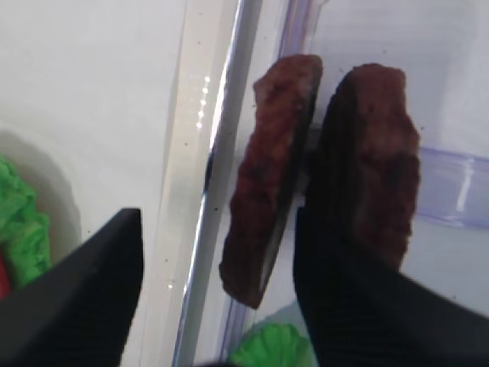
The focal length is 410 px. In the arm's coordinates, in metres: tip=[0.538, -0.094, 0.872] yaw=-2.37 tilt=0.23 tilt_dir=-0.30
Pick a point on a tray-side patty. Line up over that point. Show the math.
Tray-side patty: at (273, 180)
Spot straight below the gripper: (217, 234)
Error right in the image ≈ 0.015 m
Error up in the image ≈ 0.019 m
Image right, in the arm's axes = (cos(yaw), sin(yaw)) = (cos(-2.37), sin(-2.37)) = (-0.717, -0.697)
Image up, in the arm's axes = (-sin(yaw), cos(yaw)) = (0.697, -0.717)
Move = error right × image right + error up × image up = 0.015 × (-0.717, -0.697) + 0.019 × (0.697, -0.717) = (0.002, -0.024) m
Goal = tip + move = (0.538, -0.094) + (0.002, -0.024) = (0.540, -0.118) m
Length of the move = √(0.002² + (-0.024)²) = 0.024 m
Lined up already (within 0.02 m)? 0.024 ≥ 0.02, so no
